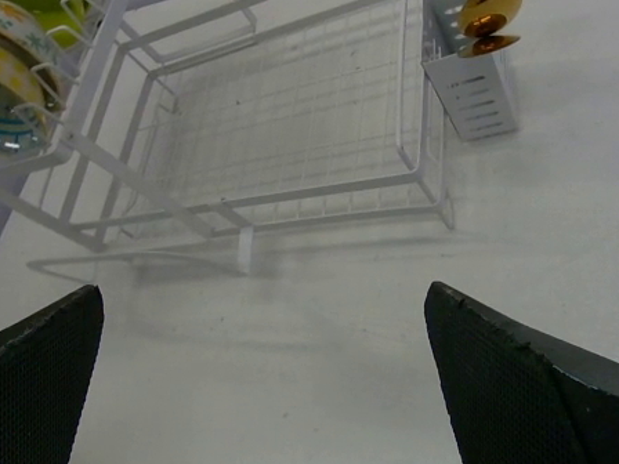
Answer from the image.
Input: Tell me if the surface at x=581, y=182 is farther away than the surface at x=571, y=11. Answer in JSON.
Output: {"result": false}
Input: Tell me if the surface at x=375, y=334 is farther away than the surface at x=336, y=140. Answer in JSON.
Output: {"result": false}
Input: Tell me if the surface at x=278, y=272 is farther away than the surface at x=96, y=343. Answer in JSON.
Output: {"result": true}
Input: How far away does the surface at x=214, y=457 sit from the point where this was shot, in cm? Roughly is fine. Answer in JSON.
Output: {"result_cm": 48}
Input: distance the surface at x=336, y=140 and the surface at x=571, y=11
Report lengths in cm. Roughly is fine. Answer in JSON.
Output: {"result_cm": 25}
